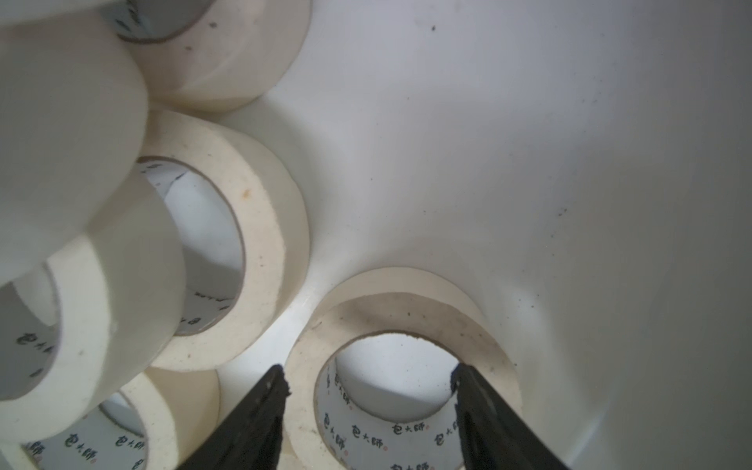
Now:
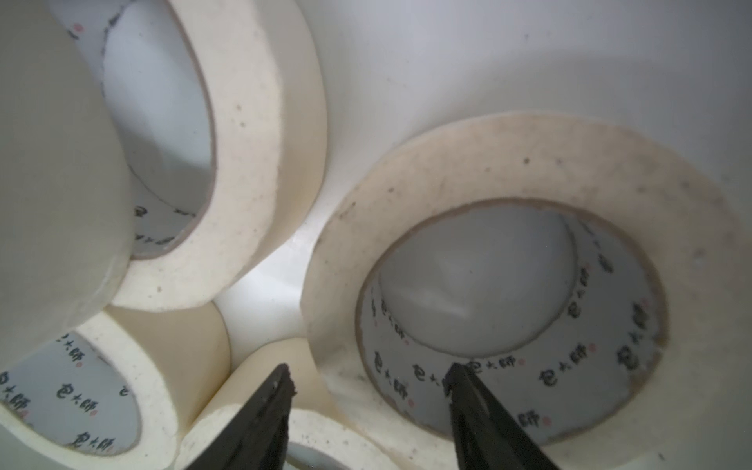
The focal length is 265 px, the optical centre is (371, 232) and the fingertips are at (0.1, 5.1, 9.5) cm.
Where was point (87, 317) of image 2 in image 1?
[135, 375]
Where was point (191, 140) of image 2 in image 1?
[216, 248]
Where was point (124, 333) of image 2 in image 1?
[153, 388]
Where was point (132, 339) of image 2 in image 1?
[158, 392]
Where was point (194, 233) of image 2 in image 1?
[221, 321]
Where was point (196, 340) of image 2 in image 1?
[198, 396]
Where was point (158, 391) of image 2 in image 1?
[168, 435]
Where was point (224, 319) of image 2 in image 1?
[221, 382]
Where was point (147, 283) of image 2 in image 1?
[180, 352]
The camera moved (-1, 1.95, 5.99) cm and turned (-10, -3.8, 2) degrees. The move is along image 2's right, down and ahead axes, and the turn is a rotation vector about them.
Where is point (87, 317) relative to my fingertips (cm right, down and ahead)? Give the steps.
Match in image 1: (135, 375)
Lens distortion: small
Corrected for the turn = (135, 375) rotated by (10, 3.8, -2) degrees = (184, 321)
Disparity in x = 184 − 87 = 97 px
Pixels from centre = 184 − 371 = -187 px
Depth = (focal length × move right − pixels from centre × move ahead) ÷ disparity = (265 × (-1) − (-187) × 5.99) ÷ 97 = (-265 − (-1120.13)) ÷ 97 = 855.13 ÷ 97 = 8.8 cm
Right of the camera ≈ -9.5 cm
Down from the camera ≈ 2.6 cm
From the fingertips = (right, down, depth) − fingertips = (-9.5, 2.6, 8.8) − (0.1, 5.1, 9.5) = (-9.6, -2.5, -0.7) cm
Between the fingers? no
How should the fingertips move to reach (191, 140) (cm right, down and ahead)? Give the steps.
Match in image 1: (216, 248)
Lens distortion: small, but non-square pixels can throw off triangulation
Depth by eye ≈ 10.9 cm
Right of the camera ≈ -7.4 cm
Down from the camera ≈ -3.5 cm
From the fingertips = (right, down, depth) − fingertips = (-7.4, -3.5, 10.9) − (0.1, 5.1, 9.5) = (-7.5, -8.6, 1.4) cm
Between the fingers? no
